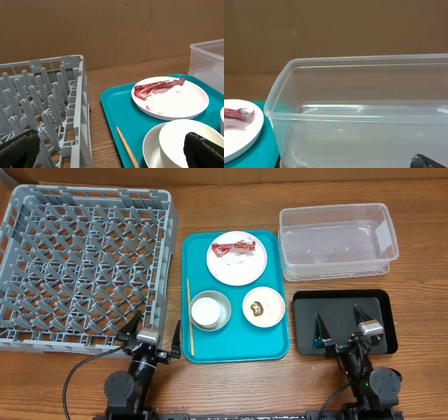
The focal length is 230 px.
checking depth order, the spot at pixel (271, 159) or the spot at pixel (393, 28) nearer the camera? The spot at pixel (271, 159) is closest.
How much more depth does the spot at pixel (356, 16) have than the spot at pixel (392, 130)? 0.288 meters behind.
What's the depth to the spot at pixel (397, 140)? Roughly 0.291 meters.
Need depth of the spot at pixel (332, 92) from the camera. The camera is 0.464 meters from the spot at pixel (332, 92).
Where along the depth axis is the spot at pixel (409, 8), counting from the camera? Maybe 0.558 meters.
